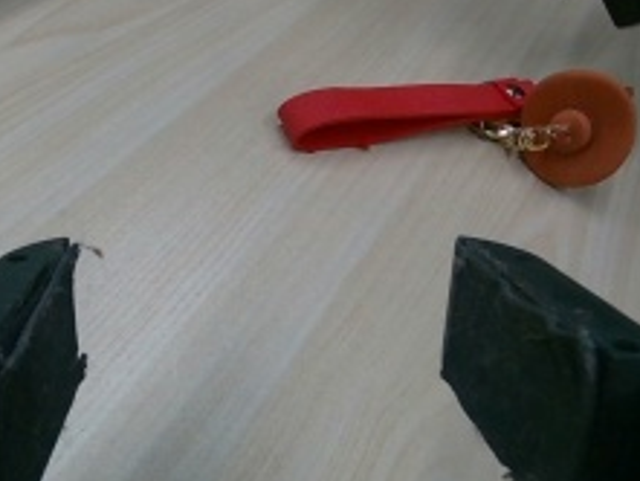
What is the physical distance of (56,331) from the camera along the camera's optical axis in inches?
3.31

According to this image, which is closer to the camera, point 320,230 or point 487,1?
point 320,230

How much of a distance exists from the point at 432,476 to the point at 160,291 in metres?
0.085

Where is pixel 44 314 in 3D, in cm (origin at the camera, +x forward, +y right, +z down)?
(7.9, -3.6, 1.0)

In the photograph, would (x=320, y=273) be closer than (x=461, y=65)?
Yes

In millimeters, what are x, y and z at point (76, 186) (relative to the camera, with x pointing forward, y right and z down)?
(187, -76, -17)

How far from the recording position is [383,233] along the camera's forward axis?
0.694 feet

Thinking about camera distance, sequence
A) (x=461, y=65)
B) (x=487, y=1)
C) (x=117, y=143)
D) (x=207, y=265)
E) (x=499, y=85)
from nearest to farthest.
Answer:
1. (x=207, y=265)
2. (x=117, y=143)
3. (x=499, y=85)
4. (x=461, y=65)
5. (x=487, y=1)

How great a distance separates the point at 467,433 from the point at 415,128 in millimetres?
116

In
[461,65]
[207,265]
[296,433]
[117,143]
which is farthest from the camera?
[461,65]

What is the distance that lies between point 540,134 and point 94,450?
7.30 inches

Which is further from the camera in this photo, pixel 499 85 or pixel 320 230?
pixel 499 85

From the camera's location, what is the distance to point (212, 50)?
0.819 feet

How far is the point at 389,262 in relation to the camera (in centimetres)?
20.4

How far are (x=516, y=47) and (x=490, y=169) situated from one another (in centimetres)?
9.5

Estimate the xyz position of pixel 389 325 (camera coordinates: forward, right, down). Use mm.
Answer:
(188, 19, 25)

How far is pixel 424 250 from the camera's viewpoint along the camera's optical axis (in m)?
0.212

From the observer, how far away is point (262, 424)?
15.8cm

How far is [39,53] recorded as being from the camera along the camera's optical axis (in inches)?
8.69

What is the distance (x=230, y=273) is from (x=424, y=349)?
0.059 metres

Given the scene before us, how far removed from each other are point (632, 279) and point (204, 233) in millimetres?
145

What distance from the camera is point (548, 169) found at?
0.246 m

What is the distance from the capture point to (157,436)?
14.7 cm
